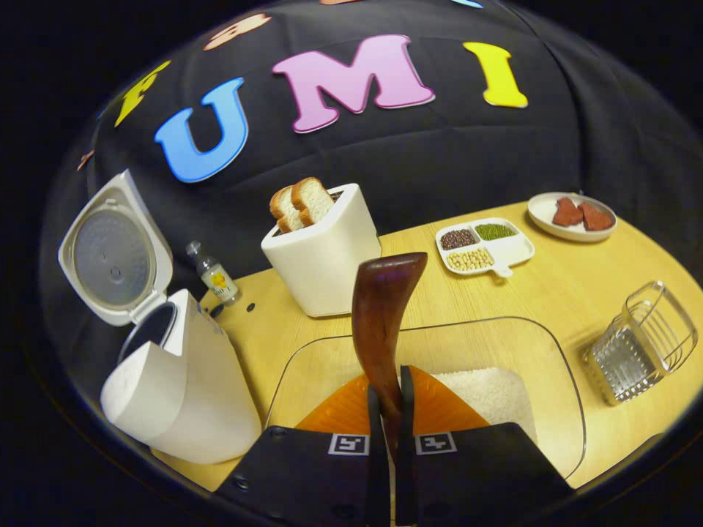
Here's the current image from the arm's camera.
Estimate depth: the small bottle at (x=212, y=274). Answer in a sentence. Relative to the camera, the small bottle at (x=212, y=274) sits at a depth of 18.4 inches.
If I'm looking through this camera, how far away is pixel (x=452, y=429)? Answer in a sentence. The depth of pixel (x=452, y=429) is 2.5 inches.
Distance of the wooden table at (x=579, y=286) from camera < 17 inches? yes
